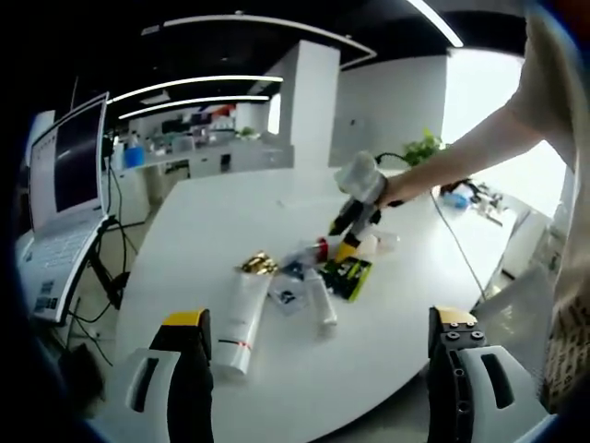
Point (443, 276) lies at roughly 35 cm from the camera.
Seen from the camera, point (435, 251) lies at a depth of 44 cm.
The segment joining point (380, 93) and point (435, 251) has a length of 304 cm.
